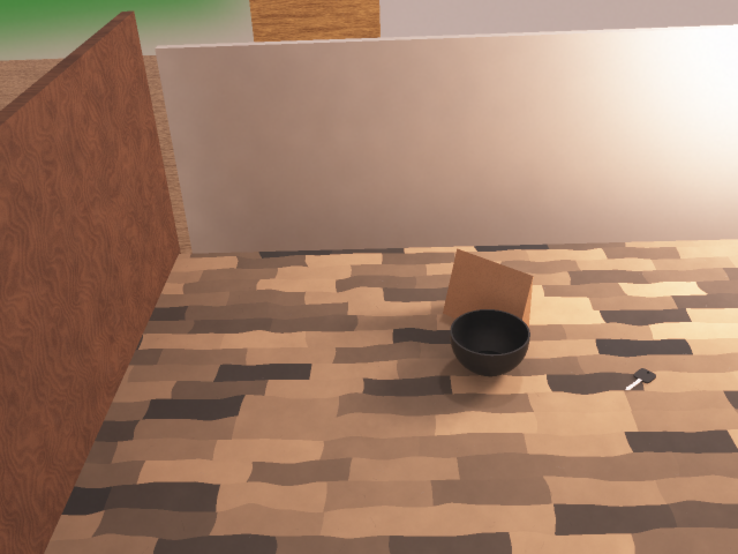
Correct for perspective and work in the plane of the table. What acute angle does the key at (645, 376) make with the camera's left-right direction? Approx. 40°
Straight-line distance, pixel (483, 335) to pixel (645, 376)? Approx. 9.3 inches
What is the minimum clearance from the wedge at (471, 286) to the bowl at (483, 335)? Approx. 1.1 inches
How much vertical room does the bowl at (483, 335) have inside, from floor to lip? Approx. 2.2 inches
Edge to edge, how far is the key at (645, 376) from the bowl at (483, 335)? Approx. 5.7 inches
